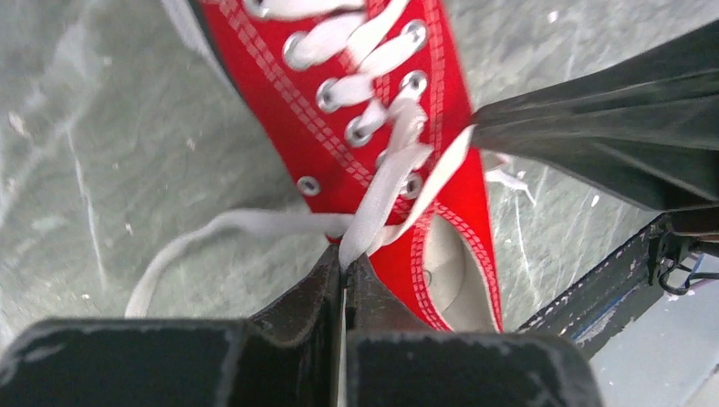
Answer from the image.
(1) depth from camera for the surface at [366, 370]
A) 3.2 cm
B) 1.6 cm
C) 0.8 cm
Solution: A) 3.2 cm
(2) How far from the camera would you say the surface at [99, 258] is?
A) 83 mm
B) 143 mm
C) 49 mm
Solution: B) 143 mm
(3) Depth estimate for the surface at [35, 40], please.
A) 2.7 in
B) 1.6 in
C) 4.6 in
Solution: C) 4.6 in
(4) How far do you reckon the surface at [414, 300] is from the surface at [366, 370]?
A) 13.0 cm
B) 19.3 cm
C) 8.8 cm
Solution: A) 13.0 cm
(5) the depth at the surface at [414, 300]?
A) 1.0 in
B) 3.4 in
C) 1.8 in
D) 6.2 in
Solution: D) 6.2 in
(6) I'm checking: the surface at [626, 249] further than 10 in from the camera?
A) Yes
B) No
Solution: A) Yes
